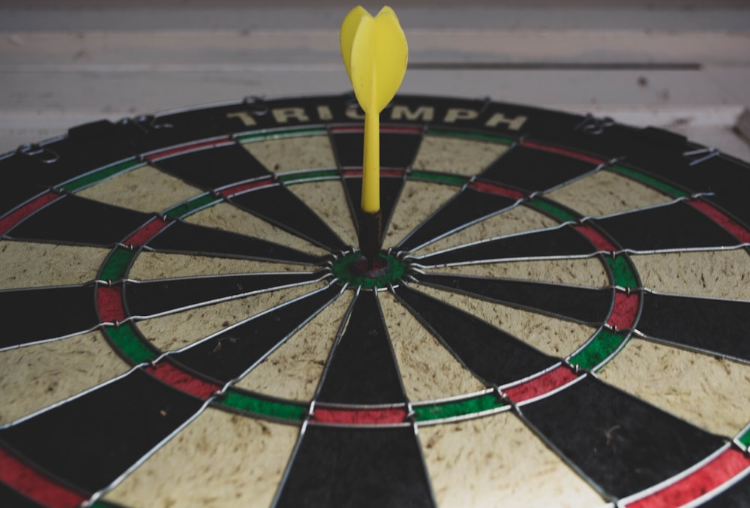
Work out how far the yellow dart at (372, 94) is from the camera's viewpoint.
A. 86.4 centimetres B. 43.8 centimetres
B
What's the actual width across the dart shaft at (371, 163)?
0.6 centimetres
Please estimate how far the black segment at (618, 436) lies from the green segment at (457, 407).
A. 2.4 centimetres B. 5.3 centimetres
B
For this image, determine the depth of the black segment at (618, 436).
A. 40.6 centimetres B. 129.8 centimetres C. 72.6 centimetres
A
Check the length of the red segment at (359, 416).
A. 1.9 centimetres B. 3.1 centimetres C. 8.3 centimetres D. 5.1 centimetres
B
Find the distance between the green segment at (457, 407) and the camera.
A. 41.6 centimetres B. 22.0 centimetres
A
